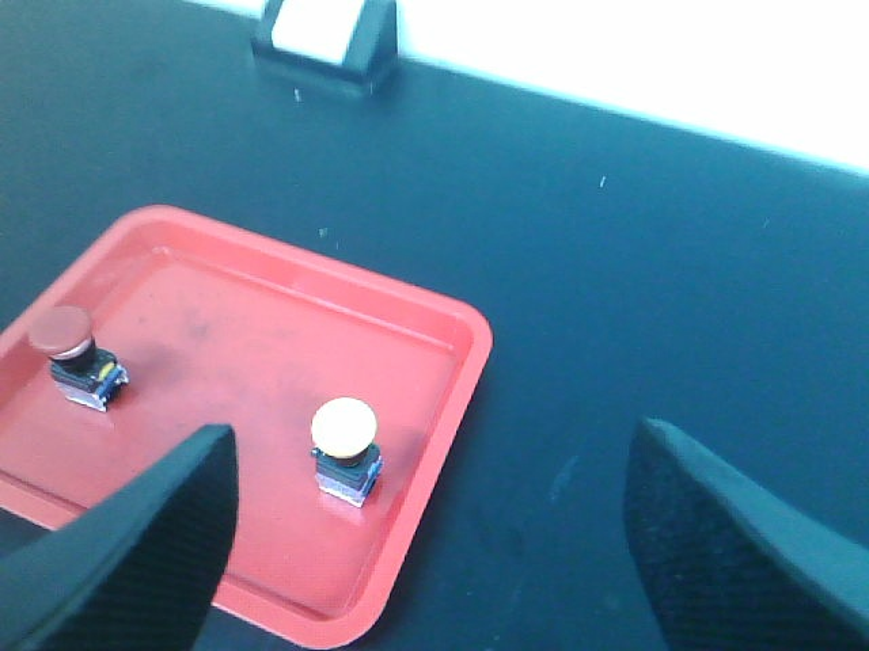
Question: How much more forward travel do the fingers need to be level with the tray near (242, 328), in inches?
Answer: approx. 15.5 inches

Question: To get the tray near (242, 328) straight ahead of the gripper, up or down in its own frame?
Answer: down

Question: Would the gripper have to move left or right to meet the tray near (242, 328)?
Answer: left

